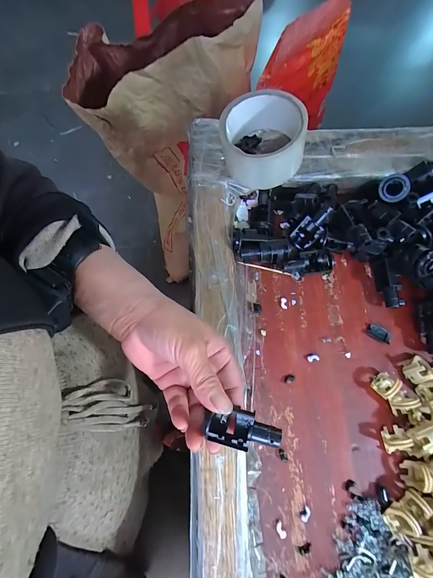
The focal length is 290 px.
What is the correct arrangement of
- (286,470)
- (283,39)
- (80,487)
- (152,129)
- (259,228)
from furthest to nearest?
(152,129) → (283,39) → (259,228) → (286,470) → (80,487)

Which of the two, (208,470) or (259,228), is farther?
(259,228)

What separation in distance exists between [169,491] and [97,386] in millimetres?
205

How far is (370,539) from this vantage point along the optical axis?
251 mm

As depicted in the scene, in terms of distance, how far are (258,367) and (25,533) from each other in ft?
0.682

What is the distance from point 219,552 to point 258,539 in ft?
0.119

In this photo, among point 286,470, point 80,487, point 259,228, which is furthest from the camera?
point 259,228

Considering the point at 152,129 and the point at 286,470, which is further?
the point at 152,129

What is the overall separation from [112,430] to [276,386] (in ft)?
0.518

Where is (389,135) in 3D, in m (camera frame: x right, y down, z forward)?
(0.205, -0.182, 0.346)

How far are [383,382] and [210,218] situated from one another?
244 mm

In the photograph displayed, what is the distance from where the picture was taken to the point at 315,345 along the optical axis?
30.4cm

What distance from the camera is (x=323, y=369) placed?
29.6cm

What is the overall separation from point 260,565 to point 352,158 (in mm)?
411

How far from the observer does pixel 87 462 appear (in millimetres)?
238

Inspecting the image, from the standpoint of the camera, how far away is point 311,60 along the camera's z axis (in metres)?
0.534

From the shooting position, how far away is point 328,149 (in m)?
0.337

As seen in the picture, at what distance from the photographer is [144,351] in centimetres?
22.5

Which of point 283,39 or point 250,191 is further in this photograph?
point 283,39

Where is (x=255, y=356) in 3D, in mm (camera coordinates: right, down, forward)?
(40, 68, 298)

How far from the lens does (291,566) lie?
9.81 inches

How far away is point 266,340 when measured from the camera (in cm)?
30.4

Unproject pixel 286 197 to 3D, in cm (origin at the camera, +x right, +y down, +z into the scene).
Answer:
(7.9, -10.3, 33.1)
